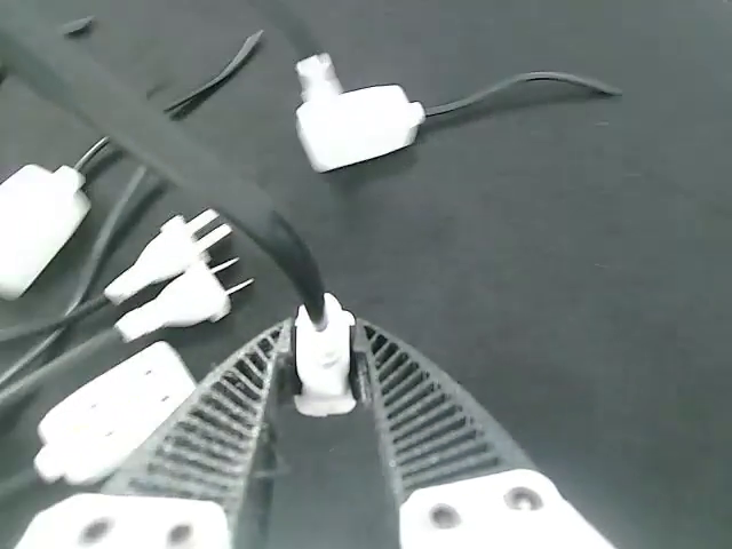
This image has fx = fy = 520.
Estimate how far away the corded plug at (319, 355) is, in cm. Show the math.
Physical size: about 1.3 cm
Edge pixels: (295, 355), (350, 355)
Apparent size = 350 - 295 = 55 px
Distance = focal length * physical size / apparent size = 520 * 1.3 / 55 = 12.3 cm
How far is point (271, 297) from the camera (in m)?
0.224
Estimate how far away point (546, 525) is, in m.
0.072
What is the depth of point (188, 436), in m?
0.090
